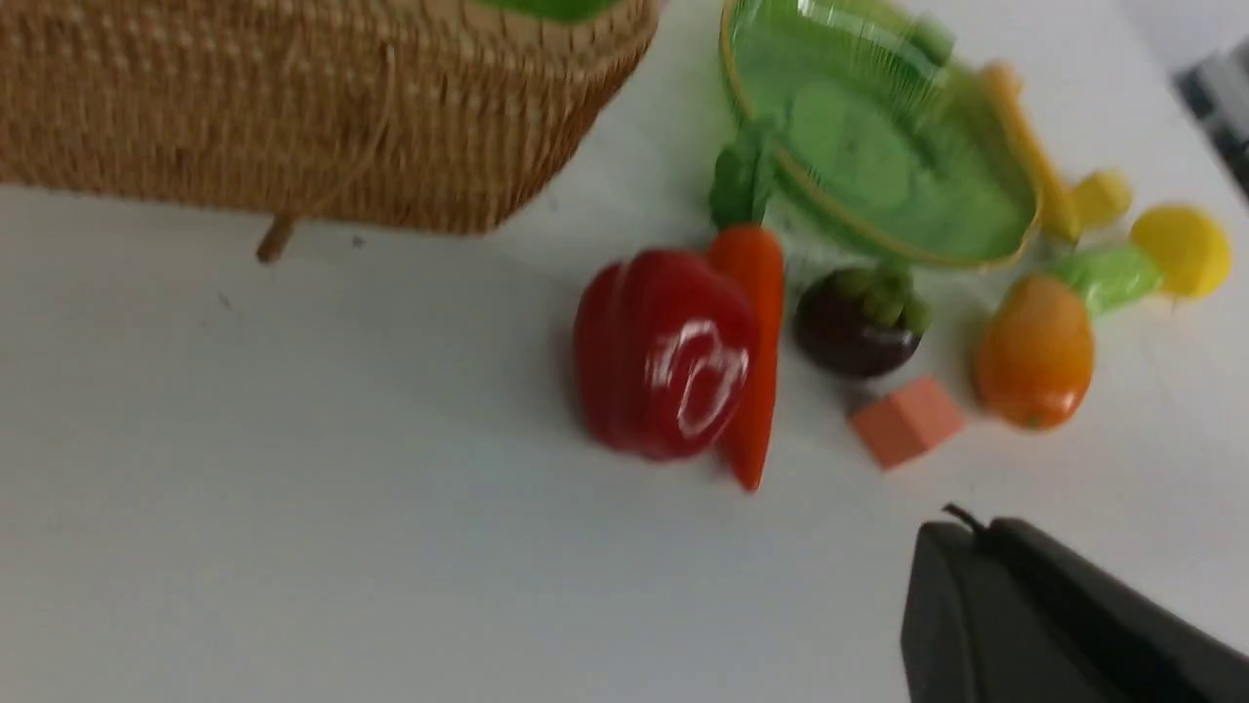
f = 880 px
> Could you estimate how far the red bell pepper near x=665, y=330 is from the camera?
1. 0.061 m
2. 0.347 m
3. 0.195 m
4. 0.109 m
2.
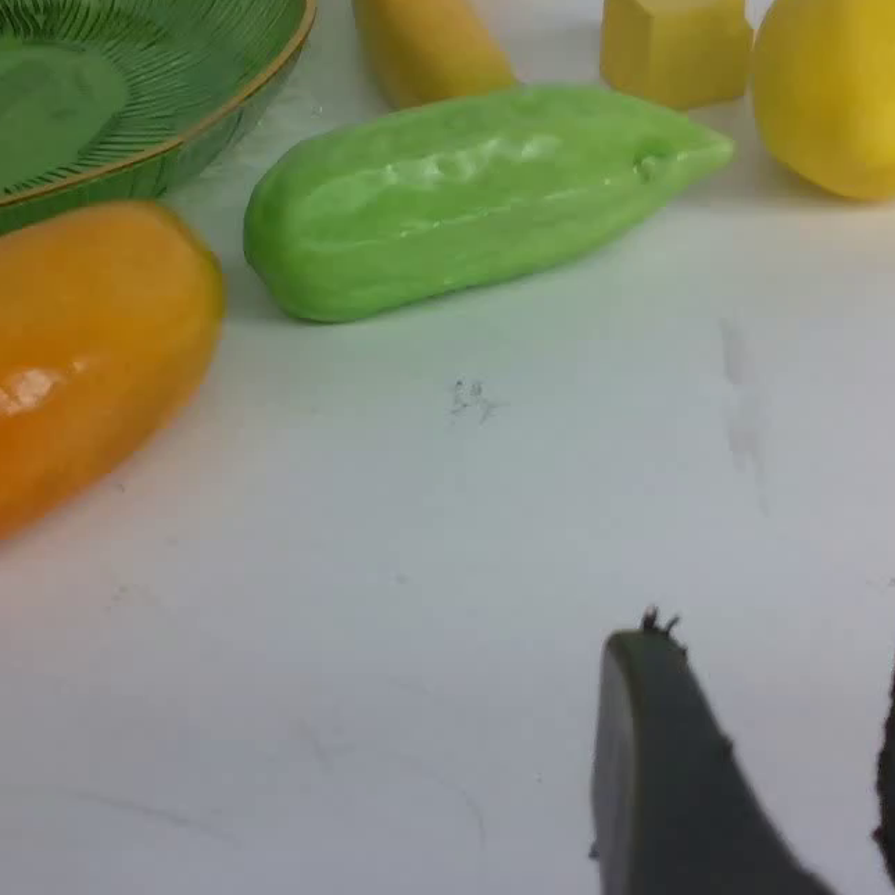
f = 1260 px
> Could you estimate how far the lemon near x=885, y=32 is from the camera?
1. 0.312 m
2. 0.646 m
1.
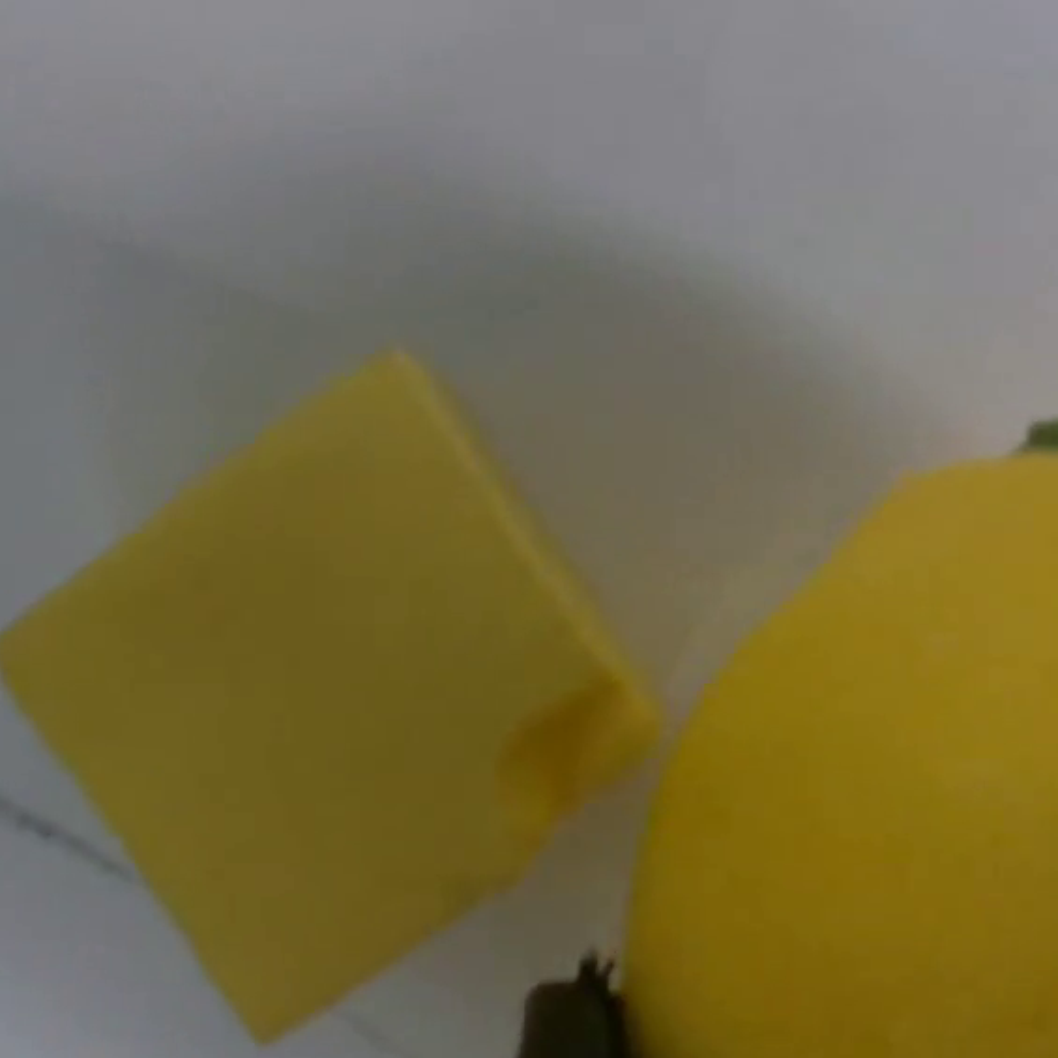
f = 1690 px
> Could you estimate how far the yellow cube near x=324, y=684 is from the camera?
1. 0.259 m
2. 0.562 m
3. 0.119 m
3.
